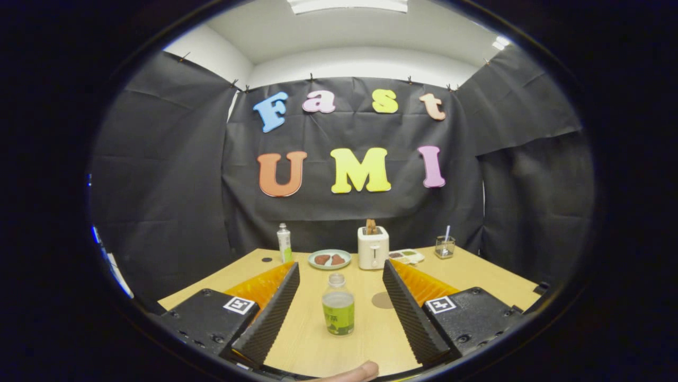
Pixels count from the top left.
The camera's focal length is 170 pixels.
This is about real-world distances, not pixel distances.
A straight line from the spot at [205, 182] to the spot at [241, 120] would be 56.1 centimetres long.
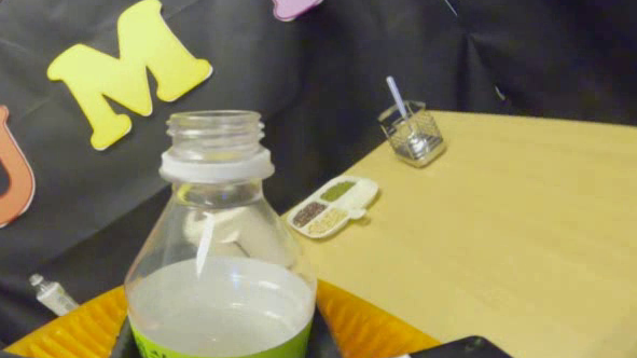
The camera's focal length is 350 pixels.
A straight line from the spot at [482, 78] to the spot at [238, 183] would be 112.3 centimetres long.
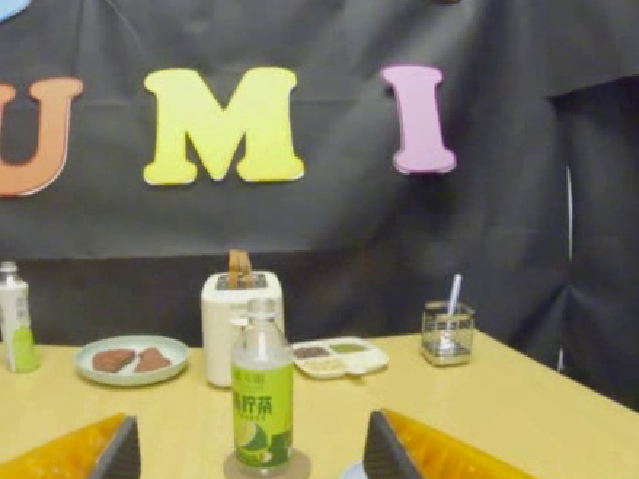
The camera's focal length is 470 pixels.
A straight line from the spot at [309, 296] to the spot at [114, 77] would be 71.0 centimetres long.
